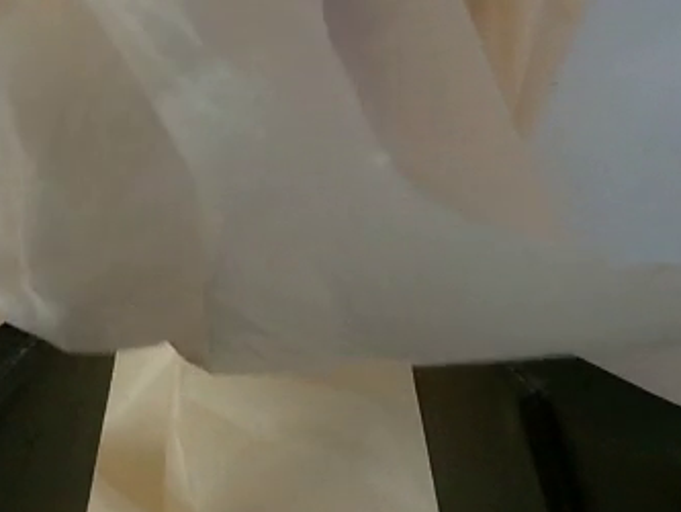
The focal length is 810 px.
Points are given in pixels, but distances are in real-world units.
Pixel 491,494 and pixel 616,78: distance? Roughly is fine. -> About 11 cm.
For the log: distance between pixel 344,41 and pixel 172,424? Roughly is fine. -> About 10 cm.
what is distance of pixel 277,449 to the camera
Roughly is fine. -> About 18 cm.
Pixel 491,494 vs pixel 172,424, which is nearer the lens? -> Pixel 491,494.
Guess how far pixel 344,41 is from the lens. Roughly is fine. -> About 18 cm.
Pixel 616,78: more than 30 cm from the lens or not? True or false? -> False.
I'd like to know which is nearer the camera: pixel 452,453 or pixel 354,463. -> Pixel 452,453.
How far do you reckon pixel 452,453 is from pixel 354,463? Roughly is fine. -> About 7 cm.
